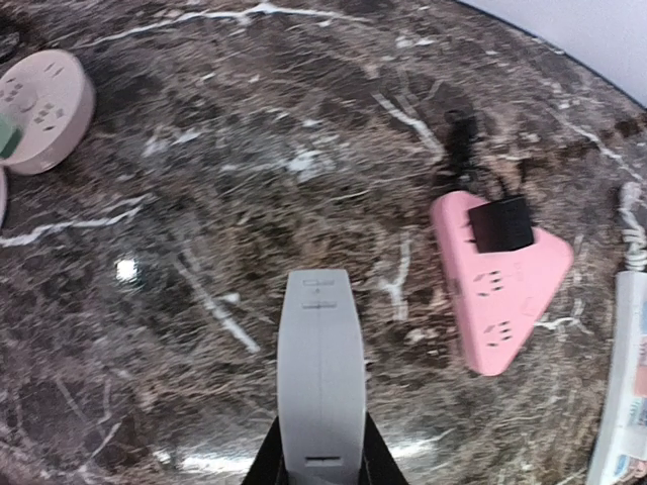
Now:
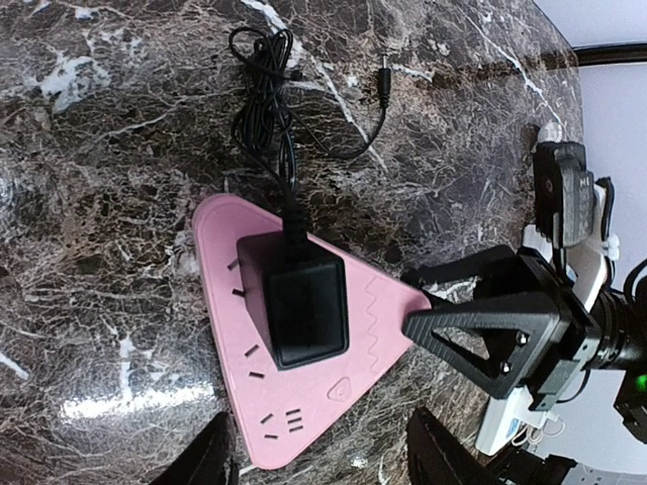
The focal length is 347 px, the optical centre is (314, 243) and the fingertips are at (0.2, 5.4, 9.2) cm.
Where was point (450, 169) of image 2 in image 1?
[548, 227]
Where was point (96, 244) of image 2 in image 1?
[326, 263]
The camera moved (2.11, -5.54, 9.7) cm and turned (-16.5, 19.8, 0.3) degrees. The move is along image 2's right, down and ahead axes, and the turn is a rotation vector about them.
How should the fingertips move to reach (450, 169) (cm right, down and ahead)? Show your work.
Match in image 1: (548, 227)
Lens distortion: too large to triangulate
Estimated depth ≈ 25.7 cm
Right of the camera ≈ 10.8 cm
Down from the camera ≈ -5.9 cm
Offset = (right, down, depth) - fingertips = (10.8, -5.9, 25.7) - (0.2, 5.4, 9.2) = (10.6, -11.3, 16.5) cm
Between the fingers? no
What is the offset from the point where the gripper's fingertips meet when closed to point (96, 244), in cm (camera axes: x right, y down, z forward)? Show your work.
Match in image 1: (326, 263)
Lens distortion: too large to triangulate
Estimated depth ≈ 13.6 cm
Right of the camera ≈ -9.9 cm
Down from the camera ≈ 0.0 cm
Offset = (right, down, depth) - fingertips = (-9.9, 0.0, 13.6) - (0.2, 5.4, 9.2) = (-10.1, -5.4, 4.4) cm
Between the fingers? no
